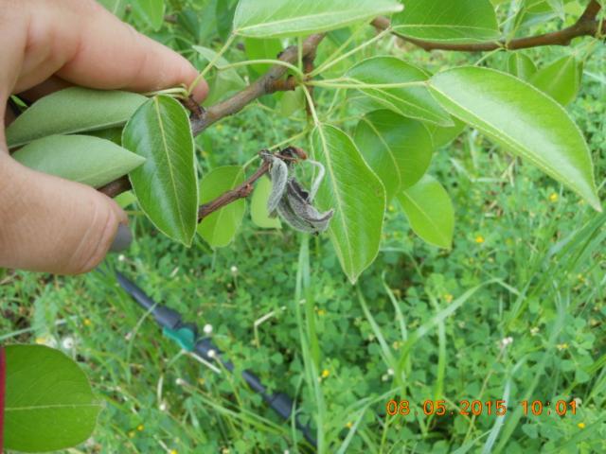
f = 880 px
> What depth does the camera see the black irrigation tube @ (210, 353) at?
34.3 inches
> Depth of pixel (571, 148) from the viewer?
18.1 inches
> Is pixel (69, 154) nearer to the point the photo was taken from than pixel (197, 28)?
Yes
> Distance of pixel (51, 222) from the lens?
21.2 inches
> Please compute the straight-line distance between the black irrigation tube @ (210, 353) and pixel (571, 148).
19.7 inches
